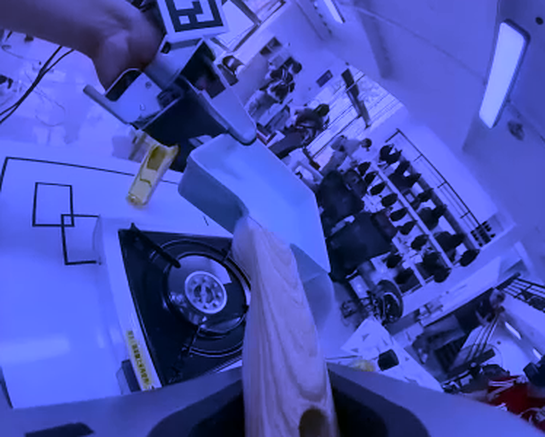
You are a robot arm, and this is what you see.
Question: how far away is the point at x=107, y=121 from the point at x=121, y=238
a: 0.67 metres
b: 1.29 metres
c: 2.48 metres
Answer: c

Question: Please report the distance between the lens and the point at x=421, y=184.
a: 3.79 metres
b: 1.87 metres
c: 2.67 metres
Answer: c

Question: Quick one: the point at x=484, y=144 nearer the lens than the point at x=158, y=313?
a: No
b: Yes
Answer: a

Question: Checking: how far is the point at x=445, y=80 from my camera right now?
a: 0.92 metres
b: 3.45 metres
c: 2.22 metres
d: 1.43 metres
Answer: c

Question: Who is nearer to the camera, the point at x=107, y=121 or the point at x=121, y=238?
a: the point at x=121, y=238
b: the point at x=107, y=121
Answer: a

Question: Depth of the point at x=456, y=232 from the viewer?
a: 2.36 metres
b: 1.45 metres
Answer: a

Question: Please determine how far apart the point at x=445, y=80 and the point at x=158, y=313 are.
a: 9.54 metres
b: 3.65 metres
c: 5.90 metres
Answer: b

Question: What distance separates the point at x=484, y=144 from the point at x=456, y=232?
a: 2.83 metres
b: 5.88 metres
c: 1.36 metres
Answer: c

